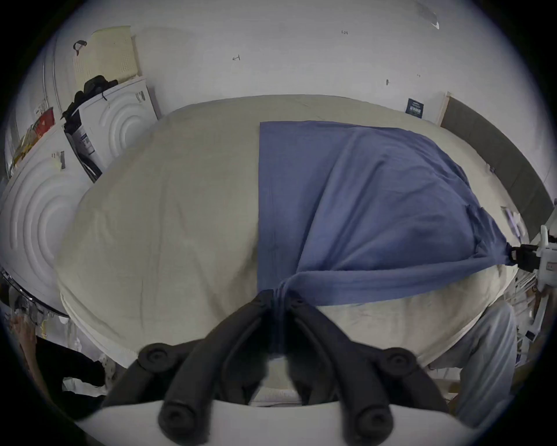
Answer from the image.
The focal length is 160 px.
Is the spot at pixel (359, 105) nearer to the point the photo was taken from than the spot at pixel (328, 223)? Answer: no
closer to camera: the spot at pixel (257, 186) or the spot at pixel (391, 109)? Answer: the spot at pixel (257, 186)
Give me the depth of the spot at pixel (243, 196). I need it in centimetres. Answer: 23.8 centimeters, roughly.
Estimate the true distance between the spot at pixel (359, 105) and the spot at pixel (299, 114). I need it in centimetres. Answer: 47.8 centimeters
